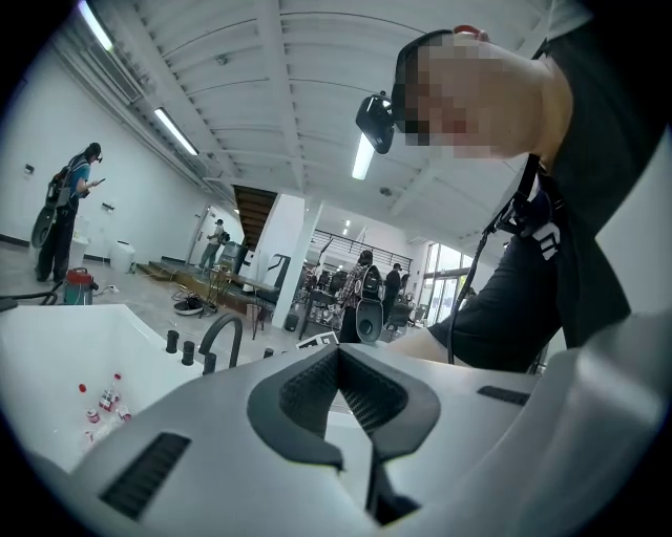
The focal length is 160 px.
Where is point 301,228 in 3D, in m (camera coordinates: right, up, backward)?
(-0.718, 0.808, -3.124)

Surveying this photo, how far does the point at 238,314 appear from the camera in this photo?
272.1cm

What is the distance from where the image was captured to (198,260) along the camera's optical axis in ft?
14.008

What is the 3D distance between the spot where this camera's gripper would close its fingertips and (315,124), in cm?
255.6

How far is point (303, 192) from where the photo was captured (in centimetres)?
320.1

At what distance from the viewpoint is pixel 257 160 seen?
2.702 meters

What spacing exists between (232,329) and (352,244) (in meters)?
3.835

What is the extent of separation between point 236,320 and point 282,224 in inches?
141.27

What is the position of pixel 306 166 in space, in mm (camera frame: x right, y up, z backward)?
(-585, 1914, -2653)

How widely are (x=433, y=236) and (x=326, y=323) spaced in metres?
3.030

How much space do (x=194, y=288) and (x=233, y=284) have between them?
3.154 ft

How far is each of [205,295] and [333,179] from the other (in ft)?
11.601

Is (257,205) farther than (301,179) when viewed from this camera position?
Yes

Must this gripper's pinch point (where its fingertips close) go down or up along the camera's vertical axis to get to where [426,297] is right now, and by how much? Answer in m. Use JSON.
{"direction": "down", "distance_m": 0.917}

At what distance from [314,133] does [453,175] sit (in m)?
2.085

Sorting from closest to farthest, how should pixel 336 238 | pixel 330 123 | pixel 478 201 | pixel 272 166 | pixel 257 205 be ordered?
pixel 330 123
pixel 478 201
pixel 272 166
pixel 257 205
pixel 336 238

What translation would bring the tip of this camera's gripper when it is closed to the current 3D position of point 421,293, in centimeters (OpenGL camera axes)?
(277.0, -78.8, -471.9)

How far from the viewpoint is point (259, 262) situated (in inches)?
130.41

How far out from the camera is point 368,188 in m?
2.835

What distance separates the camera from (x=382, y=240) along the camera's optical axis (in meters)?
4.894

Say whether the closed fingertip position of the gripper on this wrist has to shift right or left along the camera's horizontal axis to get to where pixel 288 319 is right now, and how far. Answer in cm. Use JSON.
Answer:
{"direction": "left", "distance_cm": 95.6}

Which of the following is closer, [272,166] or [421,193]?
[421,193]

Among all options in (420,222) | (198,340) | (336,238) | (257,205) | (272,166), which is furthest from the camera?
(336,238)

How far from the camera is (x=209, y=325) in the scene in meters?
1.830

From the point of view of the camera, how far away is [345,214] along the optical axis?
15.255 ft

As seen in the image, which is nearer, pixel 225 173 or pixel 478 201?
pixel 478 201

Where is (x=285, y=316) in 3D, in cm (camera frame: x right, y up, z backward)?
(-99.9, -93.3, -288.3)
